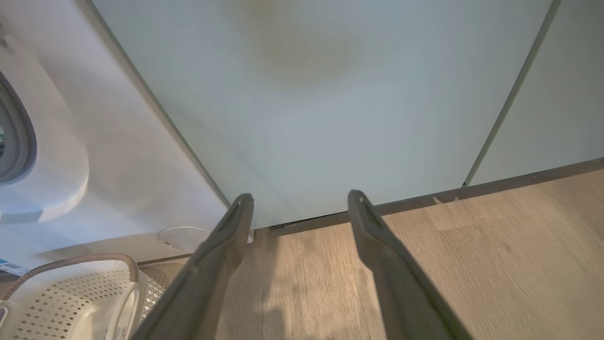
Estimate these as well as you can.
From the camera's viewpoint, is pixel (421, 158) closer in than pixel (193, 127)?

no

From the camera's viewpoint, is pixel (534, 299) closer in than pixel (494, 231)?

yes

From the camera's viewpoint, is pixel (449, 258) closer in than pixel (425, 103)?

no

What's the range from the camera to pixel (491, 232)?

44.7 cm

